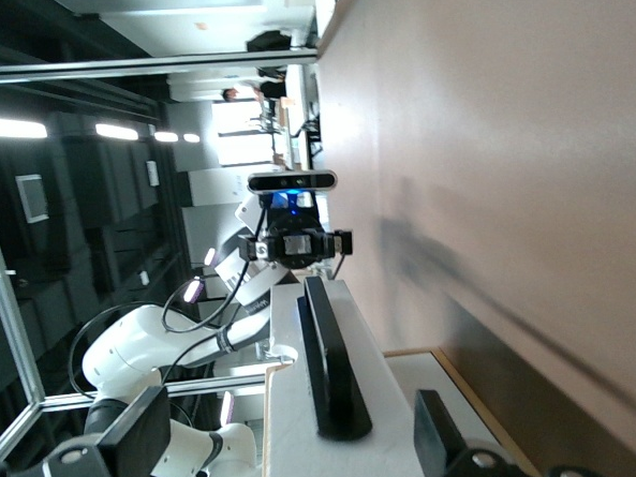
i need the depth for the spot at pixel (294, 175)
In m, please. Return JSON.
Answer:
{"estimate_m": 0.52}
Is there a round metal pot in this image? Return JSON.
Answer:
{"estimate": false}
